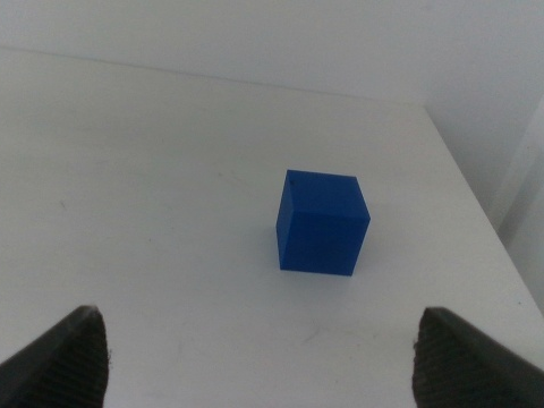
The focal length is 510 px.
The spot at (144, 338) appears at a camera distance of 29.5 centimetres.
The photo places the spot at (398, 227) at a depth of 43.2 centimetres.
The camera sees the spot at (11, 348) at a depth of 27.3 centimetres.
Measured from the camera, the spot at (333, 390) is 28.9 centimetres away.
From the viewpoint of this photo, the spot at (67, 178) is 40.6 centimetres away.
The range from the camera to the spot at (263, 110) is 57.3 centimetres.
The z-distance from the camera to the spot at (538, 198) is 61.6 centimetres.
The real-world distance between the spot at (538, 198) and the spot at (263, 110) is approximately 33.4 centimetres.
